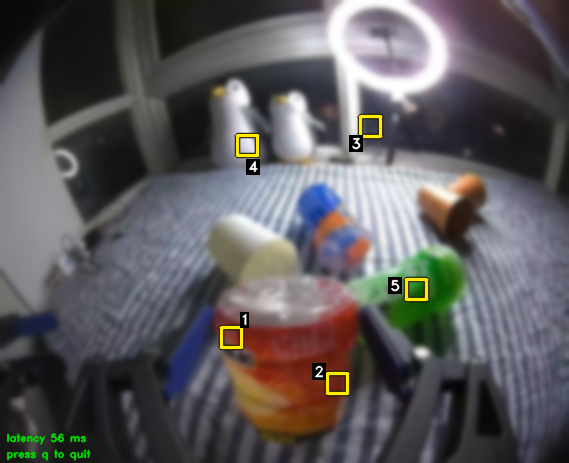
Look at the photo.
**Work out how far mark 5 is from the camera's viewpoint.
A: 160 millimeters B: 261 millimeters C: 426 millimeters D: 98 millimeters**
A

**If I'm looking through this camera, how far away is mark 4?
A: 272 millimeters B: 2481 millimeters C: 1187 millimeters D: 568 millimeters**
D

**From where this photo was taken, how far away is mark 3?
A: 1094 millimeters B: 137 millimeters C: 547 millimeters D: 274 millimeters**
C

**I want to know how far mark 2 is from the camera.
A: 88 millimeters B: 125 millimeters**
A

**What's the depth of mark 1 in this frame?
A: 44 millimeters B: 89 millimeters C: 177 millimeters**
B

